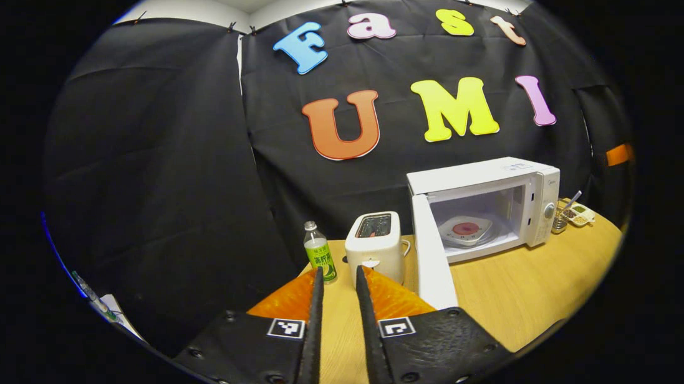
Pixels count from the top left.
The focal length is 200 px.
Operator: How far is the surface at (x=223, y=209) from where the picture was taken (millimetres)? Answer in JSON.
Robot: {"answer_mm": 619}
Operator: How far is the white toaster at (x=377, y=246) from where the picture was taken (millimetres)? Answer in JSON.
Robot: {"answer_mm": 374}
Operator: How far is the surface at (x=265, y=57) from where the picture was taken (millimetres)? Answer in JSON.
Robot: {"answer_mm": 669}
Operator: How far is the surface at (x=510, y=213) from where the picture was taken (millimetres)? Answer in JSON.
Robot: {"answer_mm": 406}
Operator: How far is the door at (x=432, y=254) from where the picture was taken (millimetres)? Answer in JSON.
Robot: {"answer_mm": 188}
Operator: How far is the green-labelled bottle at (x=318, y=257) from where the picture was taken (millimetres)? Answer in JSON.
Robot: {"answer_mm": 441}
